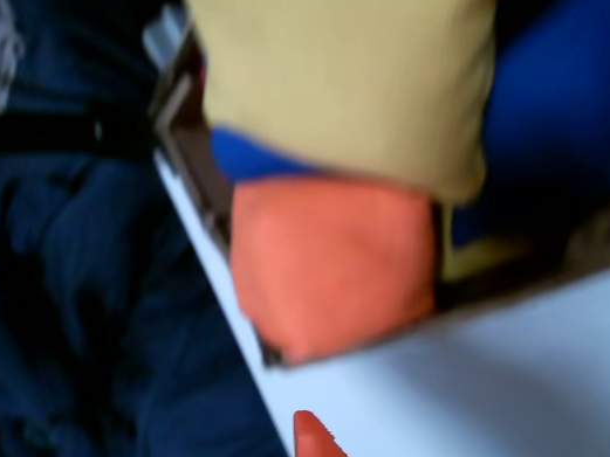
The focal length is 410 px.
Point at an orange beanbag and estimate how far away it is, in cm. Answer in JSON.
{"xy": [335, 263], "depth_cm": 11.9}
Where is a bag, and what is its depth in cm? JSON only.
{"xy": [347, 40], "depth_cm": 8.5}
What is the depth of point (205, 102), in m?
0.145
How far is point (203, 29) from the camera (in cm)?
11.1
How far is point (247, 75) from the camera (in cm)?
11.2
